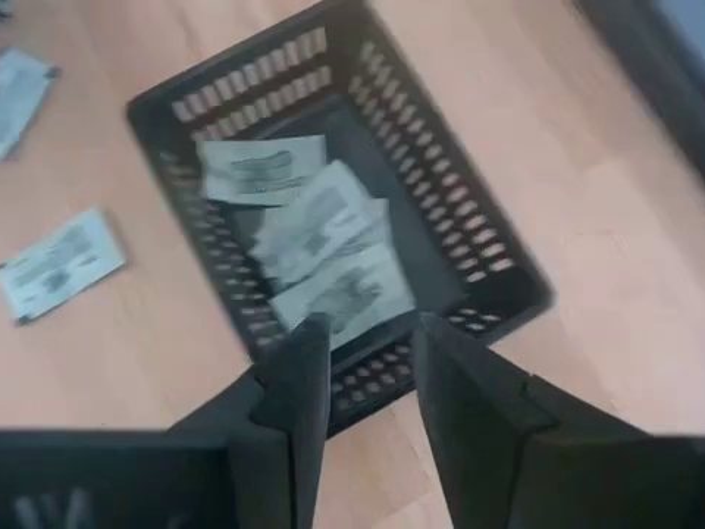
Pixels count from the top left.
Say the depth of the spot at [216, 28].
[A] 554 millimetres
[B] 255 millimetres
[B]

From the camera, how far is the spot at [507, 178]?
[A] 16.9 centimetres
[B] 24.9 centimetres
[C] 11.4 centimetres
[B]

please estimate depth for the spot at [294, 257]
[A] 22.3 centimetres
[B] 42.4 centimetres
[A]

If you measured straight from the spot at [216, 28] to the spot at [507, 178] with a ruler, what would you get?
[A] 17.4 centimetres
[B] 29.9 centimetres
[A]

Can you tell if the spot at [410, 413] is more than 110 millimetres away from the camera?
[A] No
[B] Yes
[B]

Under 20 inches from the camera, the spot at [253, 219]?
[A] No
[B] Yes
[B]

